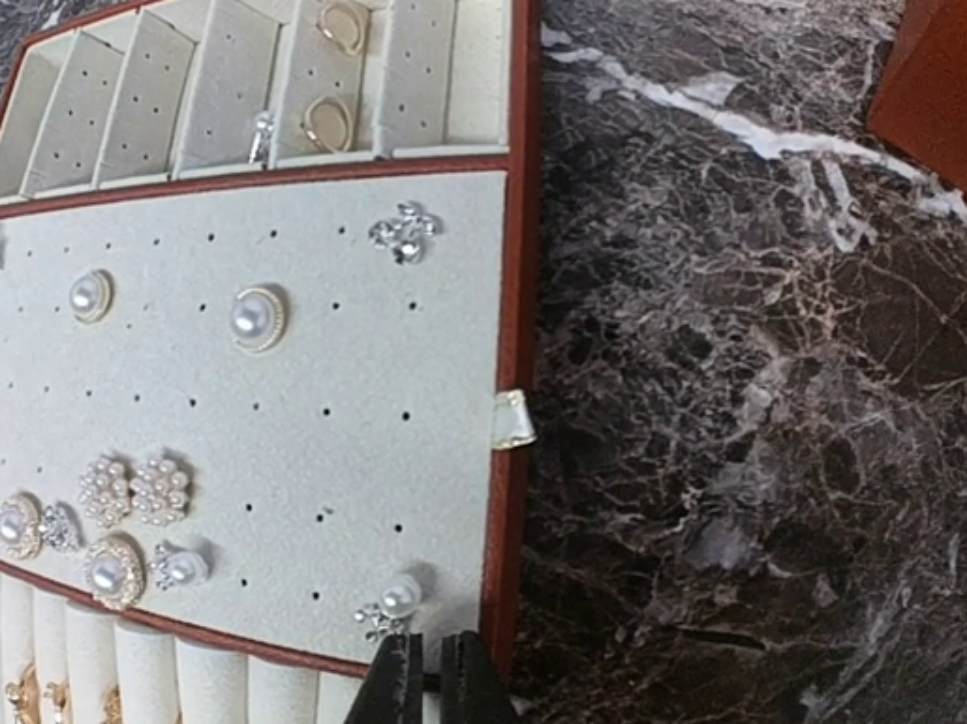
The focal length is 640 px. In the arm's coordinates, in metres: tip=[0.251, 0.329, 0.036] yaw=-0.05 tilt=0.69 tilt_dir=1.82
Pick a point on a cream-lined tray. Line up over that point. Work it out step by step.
Cream-lined tray: at (248, 327)
Where the gripper would land: (436, 653)
Offset right in the image ≈ -0.035 m
Offset up in the image ≈ 0.056 m
Image right, in the arm's axes = (cos(yaw), sin(yaw)) = (cos(-0.05), sin(-0.05)) = (0.999, -0.050)
Image up, in the arm's axes = (-sin(yaw), cos(yaw)) = (0.050, 0.999)
Move = offset right × image right + offset up × image up = -0.035 × (0.999, -0.050) + 0.056 × (0.050, 0.999) = (-0.032, 0.058) m
Goal = tip + move = (0.251, 0.329) + (-0.032, 0.058) = (0.219, 0.387) m
Length of the move = √((-0.032)² + 0.058²) = 0.066 m
Lined up to begin with (within 0.02 m)? 0.066 ≥ 0.02, so no
